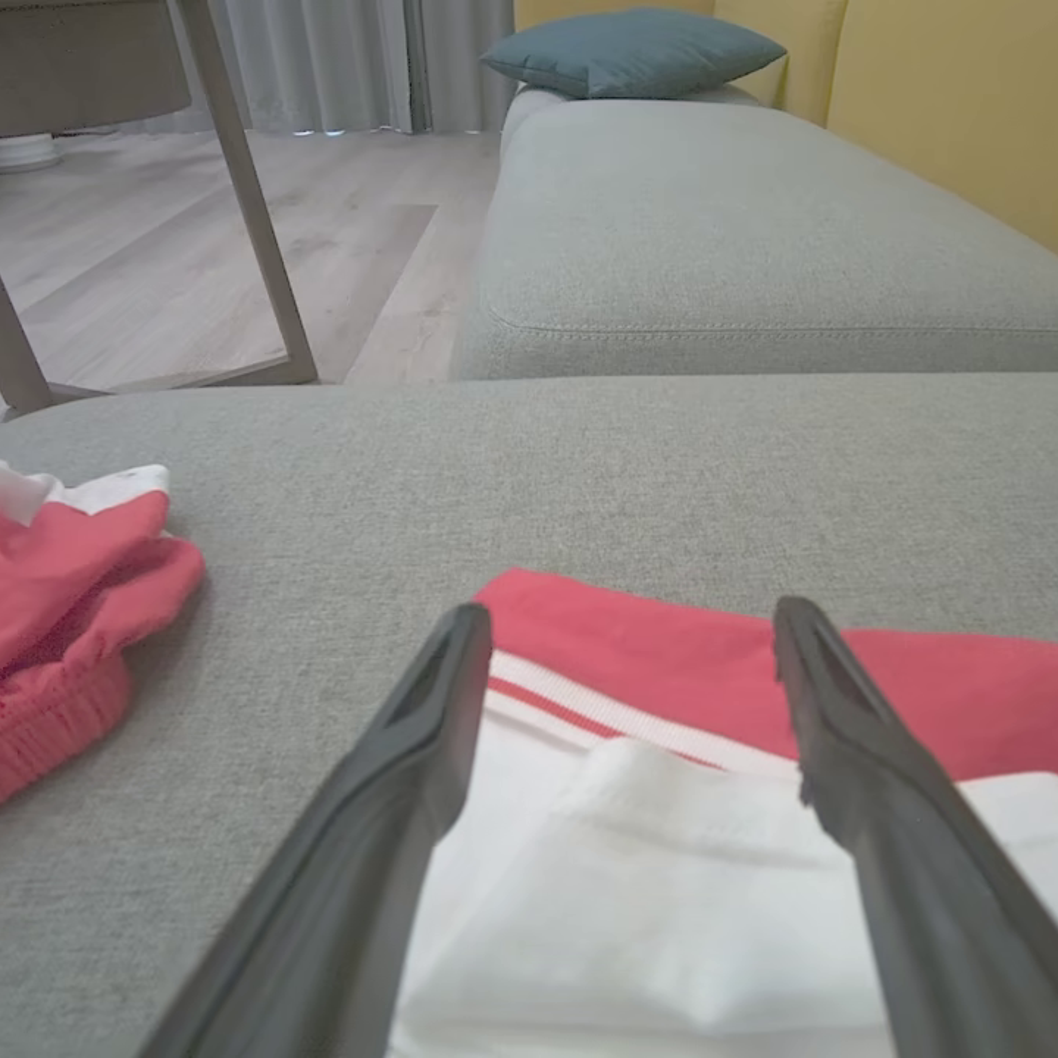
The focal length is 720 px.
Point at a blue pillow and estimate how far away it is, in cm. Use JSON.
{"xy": [645, 53], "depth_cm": 138.0}
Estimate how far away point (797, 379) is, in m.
0.364
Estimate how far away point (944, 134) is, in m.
0.946
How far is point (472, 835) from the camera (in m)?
0.149
